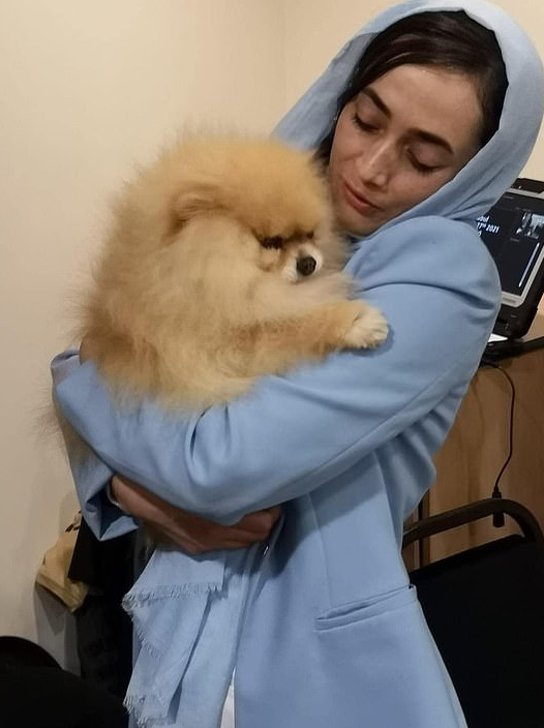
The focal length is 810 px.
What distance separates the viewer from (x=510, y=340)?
5.54 feet

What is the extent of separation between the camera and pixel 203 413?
902 millimetres

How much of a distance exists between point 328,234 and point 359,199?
0.07m

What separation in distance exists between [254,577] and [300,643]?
10 centimetres

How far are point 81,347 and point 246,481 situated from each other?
37 centimetres

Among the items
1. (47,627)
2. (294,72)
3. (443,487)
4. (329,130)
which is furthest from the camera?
(294,72)

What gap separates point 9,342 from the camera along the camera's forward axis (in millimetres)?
1915

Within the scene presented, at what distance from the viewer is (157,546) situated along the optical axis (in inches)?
41.0

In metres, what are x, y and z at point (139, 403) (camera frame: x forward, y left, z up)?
(0.95, 0.16, -0.05)

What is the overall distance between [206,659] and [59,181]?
1.34 metres

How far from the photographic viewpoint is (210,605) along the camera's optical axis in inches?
37.8

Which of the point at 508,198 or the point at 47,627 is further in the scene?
the point at 47,627

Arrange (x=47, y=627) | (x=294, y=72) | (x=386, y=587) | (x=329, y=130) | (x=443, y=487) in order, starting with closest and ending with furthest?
(x=386, y=587), (x=329, y=130), (x=443, y=487), (x=47, y=627), (x=294, y=72)

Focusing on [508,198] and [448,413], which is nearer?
[448,413]

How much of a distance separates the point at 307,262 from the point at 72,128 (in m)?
1.15

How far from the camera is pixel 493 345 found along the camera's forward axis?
1.67 m

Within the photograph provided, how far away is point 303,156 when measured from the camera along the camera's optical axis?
1.12 m

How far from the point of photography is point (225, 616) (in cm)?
95

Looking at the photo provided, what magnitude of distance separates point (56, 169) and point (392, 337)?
131 cm

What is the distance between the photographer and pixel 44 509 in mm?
2072

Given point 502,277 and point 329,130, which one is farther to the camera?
point 502,277

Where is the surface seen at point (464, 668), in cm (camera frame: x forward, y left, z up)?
(149, -35, -56)

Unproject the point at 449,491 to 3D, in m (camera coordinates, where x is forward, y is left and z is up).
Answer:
(1.67, -0.37, -0.26)
